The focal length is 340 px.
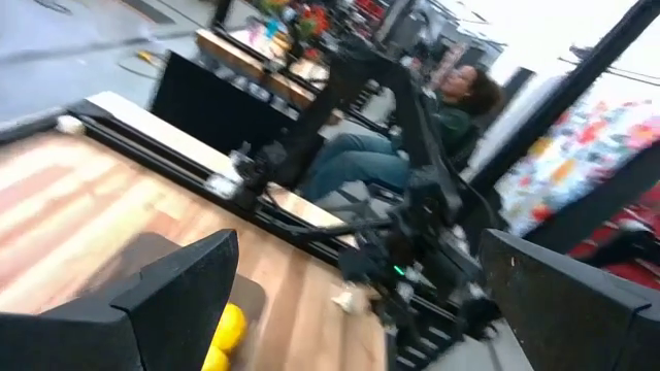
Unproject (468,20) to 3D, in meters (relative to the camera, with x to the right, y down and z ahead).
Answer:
(1.883, -2.321, 4.568)

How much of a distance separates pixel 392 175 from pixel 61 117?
1.83m

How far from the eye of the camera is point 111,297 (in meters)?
0.06

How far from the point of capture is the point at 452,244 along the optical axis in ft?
1.54

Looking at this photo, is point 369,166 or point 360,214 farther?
point 360,214

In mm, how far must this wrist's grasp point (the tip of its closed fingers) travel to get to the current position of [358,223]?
581

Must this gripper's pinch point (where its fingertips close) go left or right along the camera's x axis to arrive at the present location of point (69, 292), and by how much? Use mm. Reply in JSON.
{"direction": "left", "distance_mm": 340}

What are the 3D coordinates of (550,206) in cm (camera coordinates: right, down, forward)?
(166.9, 13.9, 253.7)

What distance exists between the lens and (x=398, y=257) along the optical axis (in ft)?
1.66

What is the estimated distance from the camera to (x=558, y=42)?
4.04m

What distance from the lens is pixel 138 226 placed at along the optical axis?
0.54 meters

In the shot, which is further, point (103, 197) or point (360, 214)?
point (360, 214)

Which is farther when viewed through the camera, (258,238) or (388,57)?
(258,238)

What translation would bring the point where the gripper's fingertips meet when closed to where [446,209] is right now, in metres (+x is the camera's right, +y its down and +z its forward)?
(0.144, 0.010, 0.343)

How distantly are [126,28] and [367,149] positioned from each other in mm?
2790

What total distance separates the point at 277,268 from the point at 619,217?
243.0cm

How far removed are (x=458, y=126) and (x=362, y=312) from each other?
169.4 centimetres

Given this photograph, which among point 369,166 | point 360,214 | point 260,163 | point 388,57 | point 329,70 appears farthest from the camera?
point 360,214

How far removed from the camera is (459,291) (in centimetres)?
45.6

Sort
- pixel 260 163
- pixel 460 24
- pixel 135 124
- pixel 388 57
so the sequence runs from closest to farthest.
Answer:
pixel 388 57, pixel 260 163, pixel 135 124, pixel 460 24

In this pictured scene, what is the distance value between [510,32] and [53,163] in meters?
5.14

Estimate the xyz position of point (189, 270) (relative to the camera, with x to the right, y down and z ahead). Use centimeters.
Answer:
(-3.3, 1.9, 7.7)

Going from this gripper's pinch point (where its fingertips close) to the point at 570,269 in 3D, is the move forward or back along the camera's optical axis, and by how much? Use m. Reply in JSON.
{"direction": "back", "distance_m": 0.035}

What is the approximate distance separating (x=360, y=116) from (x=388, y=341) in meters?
1.45

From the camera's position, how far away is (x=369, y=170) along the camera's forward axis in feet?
7.15

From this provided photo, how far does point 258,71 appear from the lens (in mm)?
1584

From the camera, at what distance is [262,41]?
74.68 inches
